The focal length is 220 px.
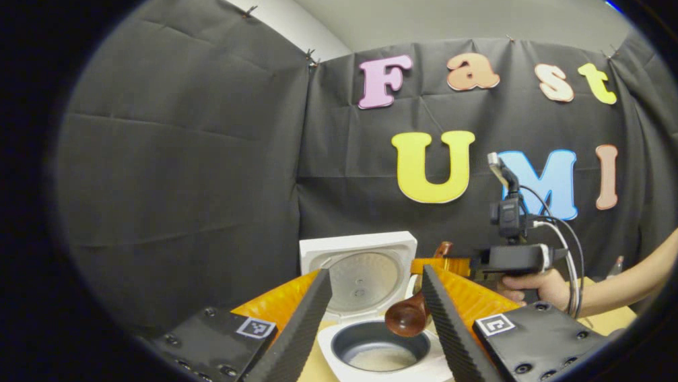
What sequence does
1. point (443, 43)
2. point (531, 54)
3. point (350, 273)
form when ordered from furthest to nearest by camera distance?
point (443, 43) > point (531, 54) > point (350, 273)

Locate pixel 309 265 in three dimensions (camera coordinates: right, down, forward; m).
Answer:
(-0.057, 0.154, 0.369)

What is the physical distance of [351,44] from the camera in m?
2.250

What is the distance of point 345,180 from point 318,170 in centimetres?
15.6

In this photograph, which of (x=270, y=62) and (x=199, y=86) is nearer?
(x=199, y=86)

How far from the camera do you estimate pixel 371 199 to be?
3.045 feet

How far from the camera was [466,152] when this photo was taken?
73.5 centimetres

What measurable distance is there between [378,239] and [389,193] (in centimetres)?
49.4

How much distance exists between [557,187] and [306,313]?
3.105ft

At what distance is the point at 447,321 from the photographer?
0.253ft

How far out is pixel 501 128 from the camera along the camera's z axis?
65.2 centimetres

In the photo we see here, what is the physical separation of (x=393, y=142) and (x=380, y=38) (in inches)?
87.36

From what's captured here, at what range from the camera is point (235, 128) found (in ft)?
2.663

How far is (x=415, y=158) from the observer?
84.3 centimetres

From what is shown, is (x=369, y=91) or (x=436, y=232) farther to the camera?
(x=369, y=91)

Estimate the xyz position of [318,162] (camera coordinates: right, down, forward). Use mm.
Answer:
(-106, -158, 1061)

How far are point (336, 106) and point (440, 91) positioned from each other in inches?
21.36

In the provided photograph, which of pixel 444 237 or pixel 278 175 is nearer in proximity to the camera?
pixel 444 237

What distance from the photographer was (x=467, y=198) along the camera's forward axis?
73.4cm

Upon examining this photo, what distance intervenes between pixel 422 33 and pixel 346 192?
240.0 centimetres

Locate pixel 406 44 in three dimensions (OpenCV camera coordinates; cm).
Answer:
(34.4, -93.6, 89.9)

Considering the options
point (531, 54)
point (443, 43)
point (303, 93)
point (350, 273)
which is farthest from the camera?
point (303, 93)

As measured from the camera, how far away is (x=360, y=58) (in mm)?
1030
